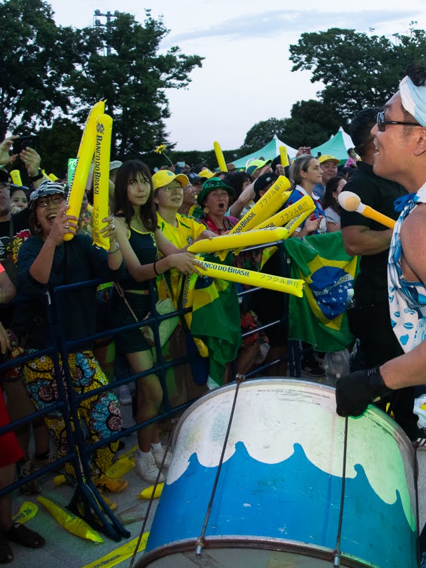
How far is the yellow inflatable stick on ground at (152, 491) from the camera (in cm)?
425.4
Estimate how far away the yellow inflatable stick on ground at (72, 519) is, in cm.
388.7
